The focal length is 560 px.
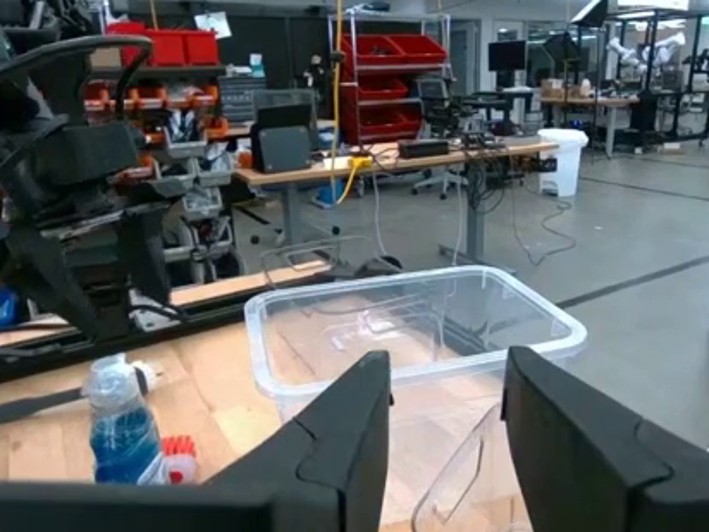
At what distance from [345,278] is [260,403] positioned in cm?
33.2

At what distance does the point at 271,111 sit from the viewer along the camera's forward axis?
239.6 centimetres

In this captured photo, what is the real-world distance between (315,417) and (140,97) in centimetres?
234.8

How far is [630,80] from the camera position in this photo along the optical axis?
5811 millimetres

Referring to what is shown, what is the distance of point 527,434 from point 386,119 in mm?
5401

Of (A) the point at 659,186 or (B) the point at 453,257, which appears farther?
(A) the point at 659,186

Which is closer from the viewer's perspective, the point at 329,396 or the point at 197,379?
the point at 329,396

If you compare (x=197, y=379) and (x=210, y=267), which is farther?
(x=210, y=267)

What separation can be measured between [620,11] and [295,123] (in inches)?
185.33

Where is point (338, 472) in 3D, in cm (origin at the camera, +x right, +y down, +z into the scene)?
(-0.2, 2.3, 6.0)

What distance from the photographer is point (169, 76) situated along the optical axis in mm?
2181

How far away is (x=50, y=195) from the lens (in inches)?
16.06

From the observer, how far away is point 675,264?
330.4 cm

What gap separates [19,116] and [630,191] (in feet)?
18.073

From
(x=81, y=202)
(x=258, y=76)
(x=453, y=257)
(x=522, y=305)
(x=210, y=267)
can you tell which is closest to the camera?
(x=81, y=202)

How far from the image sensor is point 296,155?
248.4 centimetres

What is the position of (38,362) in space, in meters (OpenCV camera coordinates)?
(-0.391, 0.120, 0.707)

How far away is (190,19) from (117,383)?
4909 millimetres

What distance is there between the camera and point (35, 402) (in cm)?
63.2

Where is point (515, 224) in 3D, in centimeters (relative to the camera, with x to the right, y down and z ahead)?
(124.3, -31.7, 421.3)

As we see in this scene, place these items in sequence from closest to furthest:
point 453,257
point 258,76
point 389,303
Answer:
point 389,303 < point 453,257 < point 258,76

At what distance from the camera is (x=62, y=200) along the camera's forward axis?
40.9cm

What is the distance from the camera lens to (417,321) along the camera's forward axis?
57.0cm
